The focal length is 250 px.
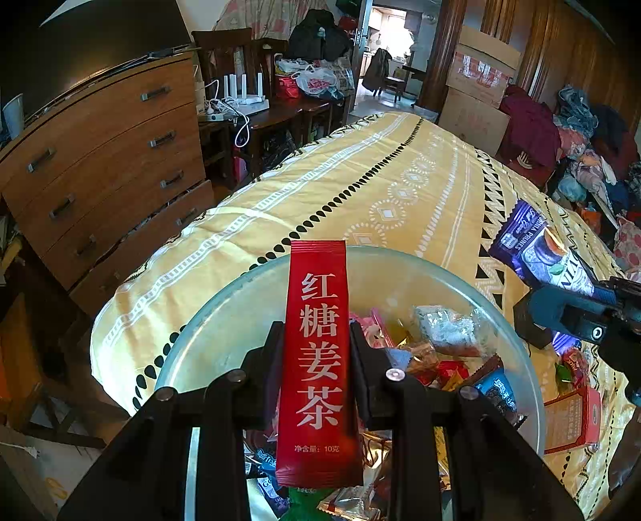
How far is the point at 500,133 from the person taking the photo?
1057mm

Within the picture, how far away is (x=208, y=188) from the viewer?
1009 millimetres

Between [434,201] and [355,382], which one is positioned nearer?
[355,382]

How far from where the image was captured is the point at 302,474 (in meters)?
0.066

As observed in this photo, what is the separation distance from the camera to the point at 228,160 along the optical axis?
1.184 m

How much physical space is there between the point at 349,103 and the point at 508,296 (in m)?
1.994

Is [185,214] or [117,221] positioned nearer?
[117,221]

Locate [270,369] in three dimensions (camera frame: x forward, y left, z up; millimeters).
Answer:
(81, 17, -37)

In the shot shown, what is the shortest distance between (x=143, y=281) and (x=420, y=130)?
109.1 cm

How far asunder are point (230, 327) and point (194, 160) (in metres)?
0.961

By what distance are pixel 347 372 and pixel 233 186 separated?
1.425 metres

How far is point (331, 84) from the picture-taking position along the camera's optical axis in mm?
1373

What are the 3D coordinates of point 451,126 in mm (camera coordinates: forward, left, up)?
(1241, -855, 909)

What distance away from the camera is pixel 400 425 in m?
0.056

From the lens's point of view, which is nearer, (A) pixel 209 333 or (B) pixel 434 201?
(A) pixel 209 333

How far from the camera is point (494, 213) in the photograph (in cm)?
57.6

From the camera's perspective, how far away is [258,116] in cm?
109.4

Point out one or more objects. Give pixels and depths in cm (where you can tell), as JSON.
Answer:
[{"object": "yellow patterned quilt", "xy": [360, 188], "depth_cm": 50.2}, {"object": "round frosted glass bowl", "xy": [224, 320]}]
